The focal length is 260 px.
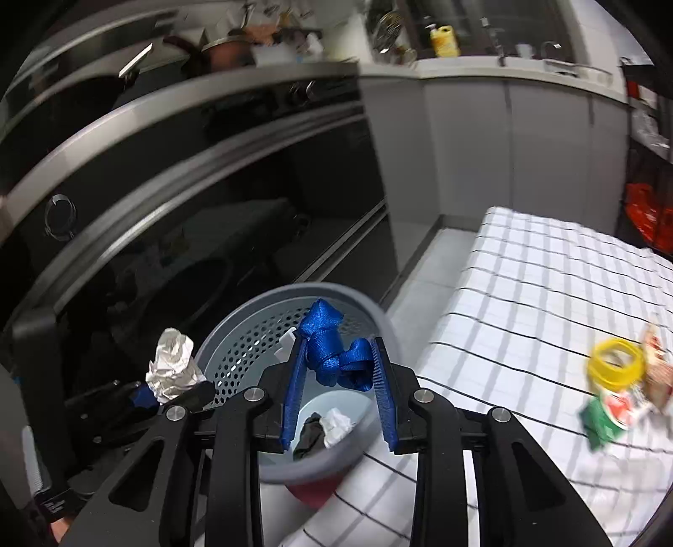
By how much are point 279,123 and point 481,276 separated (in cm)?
41.3

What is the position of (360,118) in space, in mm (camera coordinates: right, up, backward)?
(56, 424, -548)

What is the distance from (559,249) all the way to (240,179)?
0.53 meters

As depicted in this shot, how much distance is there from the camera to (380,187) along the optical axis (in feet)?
2.25

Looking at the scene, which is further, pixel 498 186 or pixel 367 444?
pixel 498 186

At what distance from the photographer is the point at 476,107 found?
2.344 ft

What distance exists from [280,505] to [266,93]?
86.9 centimetres

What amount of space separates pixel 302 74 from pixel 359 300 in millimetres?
431

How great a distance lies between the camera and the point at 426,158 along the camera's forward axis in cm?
90.6

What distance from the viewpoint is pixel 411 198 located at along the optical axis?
86.6 cm

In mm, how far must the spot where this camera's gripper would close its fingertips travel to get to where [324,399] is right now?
410

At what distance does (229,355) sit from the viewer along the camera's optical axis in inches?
13.99

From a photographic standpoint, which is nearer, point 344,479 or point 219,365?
point 344,479

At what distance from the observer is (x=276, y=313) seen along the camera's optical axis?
388 mm

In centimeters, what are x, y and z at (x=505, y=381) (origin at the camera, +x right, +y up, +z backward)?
(16.5, -9.2, -20.4)

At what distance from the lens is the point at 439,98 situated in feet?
2.56

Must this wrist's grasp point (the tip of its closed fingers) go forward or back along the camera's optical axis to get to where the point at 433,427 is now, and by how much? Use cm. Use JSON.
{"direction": "back", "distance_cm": 6.7}

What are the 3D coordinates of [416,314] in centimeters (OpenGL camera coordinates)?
(26.9, -9.2, -85.9)

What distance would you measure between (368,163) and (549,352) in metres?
0.59

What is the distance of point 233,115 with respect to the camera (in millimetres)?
312

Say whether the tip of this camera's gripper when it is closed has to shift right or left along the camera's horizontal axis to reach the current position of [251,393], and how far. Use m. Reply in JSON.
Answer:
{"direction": "left", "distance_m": 0.030}

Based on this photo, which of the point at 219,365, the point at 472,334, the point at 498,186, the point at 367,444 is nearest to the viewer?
the point at 367,444

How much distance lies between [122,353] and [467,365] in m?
0.45

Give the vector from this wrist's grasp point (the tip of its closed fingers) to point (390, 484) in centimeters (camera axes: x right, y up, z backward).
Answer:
(4.3, -12.8, -3.7)

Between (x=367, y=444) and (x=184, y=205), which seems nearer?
(x=367, y=444)

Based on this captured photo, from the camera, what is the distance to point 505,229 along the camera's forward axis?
383 mm

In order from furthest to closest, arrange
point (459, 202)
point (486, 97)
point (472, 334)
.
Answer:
1. point (459, 202)
2. point (486, 97)
3. point (472, 334)
